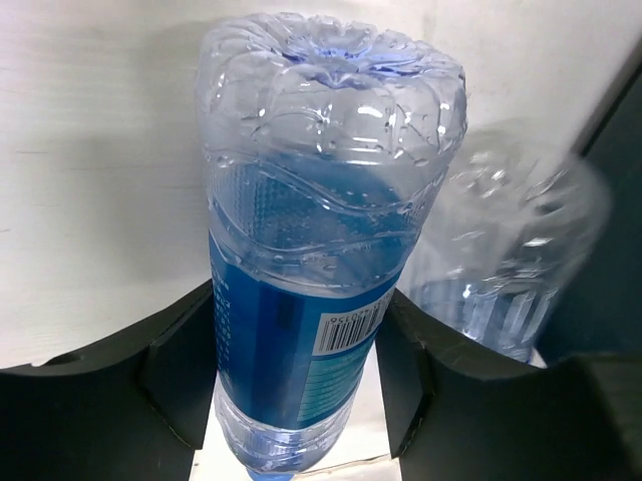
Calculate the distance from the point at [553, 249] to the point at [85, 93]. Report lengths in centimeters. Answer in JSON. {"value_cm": 20.8}
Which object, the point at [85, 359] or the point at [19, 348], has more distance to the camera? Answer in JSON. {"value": "point at [19, 348]"}
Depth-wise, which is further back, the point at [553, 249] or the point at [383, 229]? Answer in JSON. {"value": "point at [553, 249]"}
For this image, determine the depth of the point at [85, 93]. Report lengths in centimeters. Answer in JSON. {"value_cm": 11.7}
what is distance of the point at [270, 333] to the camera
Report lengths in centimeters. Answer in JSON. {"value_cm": 10.1}
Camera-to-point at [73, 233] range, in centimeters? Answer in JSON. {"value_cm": 14.7}
